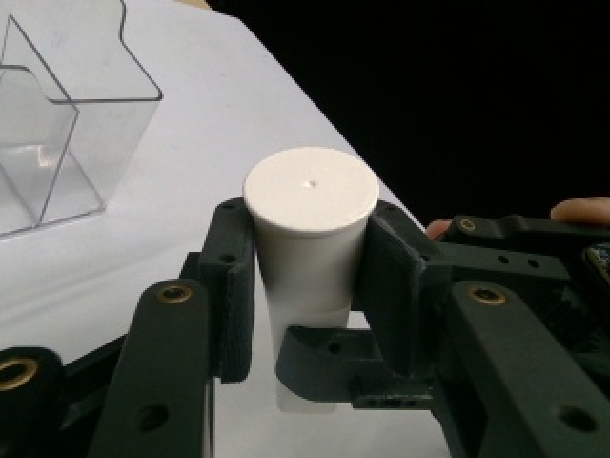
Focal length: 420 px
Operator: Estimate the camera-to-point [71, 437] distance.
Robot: It's 60 millimeters away.
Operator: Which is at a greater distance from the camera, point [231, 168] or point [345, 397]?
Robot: Looks like point [231, 168].
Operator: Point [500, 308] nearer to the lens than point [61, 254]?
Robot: yes
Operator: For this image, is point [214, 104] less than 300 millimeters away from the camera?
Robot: no
